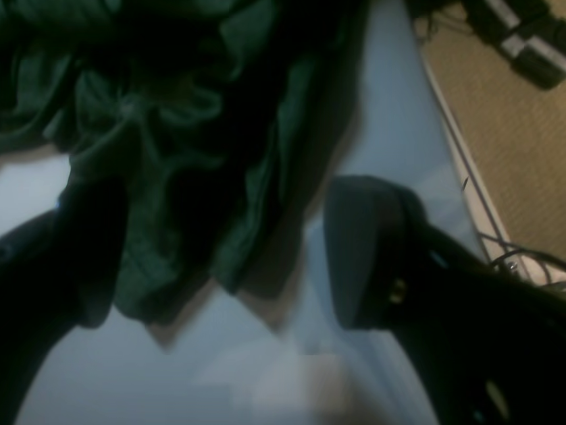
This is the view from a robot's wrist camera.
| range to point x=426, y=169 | 5.3in |
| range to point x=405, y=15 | 5.7in |
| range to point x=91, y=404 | 6.8in |
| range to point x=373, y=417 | 5.0in |
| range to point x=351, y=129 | 5.7in |
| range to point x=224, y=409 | 5.8in |
